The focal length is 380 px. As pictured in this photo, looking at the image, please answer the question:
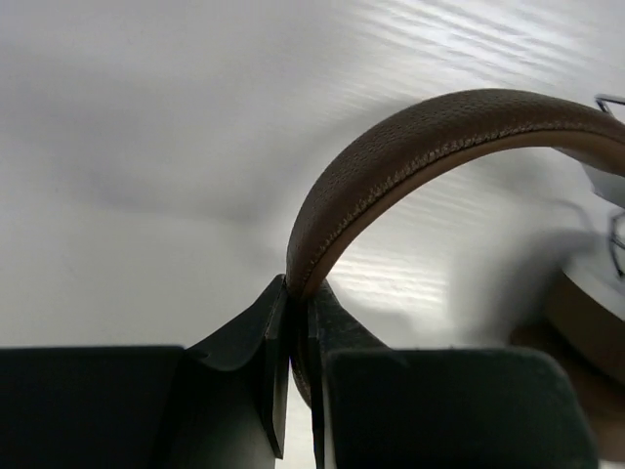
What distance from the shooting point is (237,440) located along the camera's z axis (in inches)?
2.39

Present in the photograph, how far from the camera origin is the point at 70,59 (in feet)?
0.475

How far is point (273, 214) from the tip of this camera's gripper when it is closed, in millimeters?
41

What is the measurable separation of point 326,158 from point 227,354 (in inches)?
4.45

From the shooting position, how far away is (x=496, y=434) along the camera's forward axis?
0.029m

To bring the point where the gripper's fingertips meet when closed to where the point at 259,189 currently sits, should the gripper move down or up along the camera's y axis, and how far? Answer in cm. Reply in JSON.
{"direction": "up", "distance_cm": 3.9}

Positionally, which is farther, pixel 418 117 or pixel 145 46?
pixel 145 46

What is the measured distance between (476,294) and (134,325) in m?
0.178

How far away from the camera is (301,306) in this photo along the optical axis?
117mm

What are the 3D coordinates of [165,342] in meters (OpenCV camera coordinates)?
(-0.078, 0.053, 0.197)

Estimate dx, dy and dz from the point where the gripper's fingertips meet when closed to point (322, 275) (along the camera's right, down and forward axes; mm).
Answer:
(8, -6, -34)

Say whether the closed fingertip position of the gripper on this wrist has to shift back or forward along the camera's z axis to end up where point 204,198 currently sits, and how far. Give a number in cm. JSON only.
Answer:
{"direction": "forward", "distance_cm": 2.1}

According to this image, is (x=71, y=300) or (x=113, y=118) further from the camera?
(x=71, y=300)

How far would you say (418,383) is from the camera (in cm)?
3.2

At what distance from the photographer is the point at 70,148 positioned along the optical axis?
0.157 m

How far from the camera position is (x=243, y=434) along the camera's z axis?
0.202ft

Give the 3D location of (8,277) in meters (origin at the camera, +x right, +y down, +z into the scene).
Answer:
(-0.143, 0.017, 0.176)

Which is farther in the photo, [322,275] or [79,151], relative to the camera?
[79,151]

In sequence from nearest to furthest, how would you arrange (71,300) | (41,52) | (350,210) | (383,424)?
(383,424) < (350,210) < (41,52) < (71,300)

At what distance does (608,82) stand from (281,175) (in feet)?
0.490

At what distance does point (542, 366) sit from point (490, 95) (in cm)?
9.5

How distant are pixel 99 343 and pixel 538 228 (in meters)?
0.231

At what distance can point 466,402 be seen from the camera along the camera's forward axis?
0.031m

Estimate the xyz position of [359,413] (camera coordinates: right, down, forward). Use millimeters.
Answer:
(4, 14, 30)

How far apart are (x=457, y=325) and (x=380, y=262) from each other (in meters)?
0.062

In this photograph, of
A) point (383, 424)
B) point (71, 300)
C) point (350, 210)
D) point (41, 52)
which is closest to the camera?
point (383, 424)

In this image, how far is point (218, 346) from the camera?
0.079 meters
